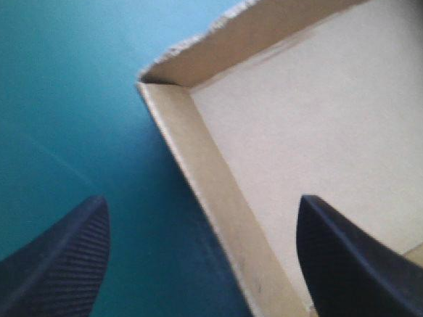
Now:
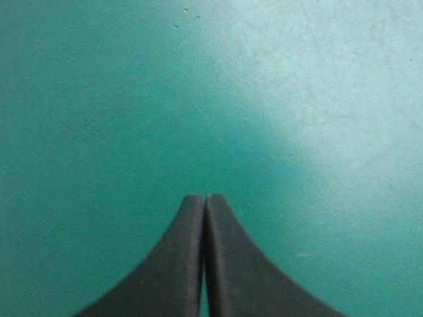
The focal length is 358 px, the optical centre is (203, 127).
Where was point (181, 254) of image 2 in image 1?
on the gripper
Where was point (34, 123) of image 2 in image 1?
out of view
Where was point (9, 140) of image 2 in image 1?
out of view
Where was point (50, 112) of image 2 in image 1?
out of view
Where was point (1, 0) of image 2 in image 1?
out of view
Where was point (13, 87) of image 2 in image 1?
out of view
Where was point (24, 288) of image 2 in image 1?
out of view
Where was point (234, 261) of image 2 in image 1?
on the gripper
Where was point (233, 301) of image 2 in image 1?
on the gripper
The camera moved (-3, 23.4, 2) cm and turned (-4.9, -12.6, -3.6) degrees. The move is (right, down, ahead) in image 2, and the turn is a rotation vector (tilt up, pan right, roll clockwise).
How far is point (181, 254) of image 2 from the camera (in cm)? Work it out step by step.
In image 1: it moves with the camera, so can't triangulate
Depth ≈ 8.1 cm
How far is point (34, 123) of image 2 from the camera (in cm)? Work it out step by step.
In image 1: out of view, so can't triangulate
Depth ≈ 27.7 cm
